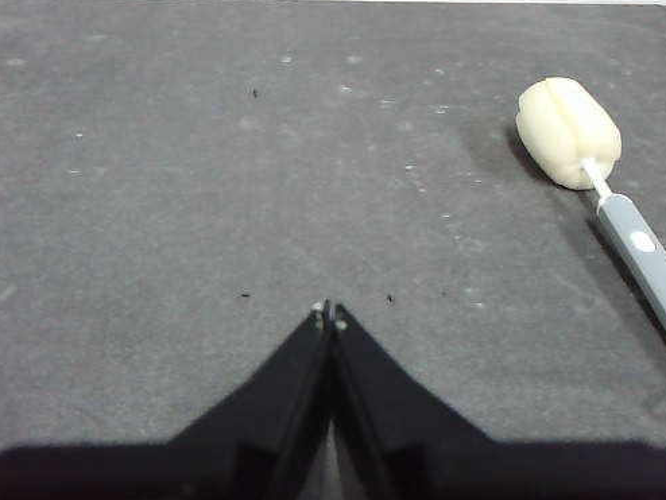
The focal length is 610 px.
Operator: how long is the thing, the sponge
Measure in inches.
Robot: Roughly 3.2 inches
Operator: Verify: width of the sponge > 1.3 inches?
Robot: Yes
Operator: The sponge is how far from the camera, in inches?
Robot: Roughly 15.4 inches
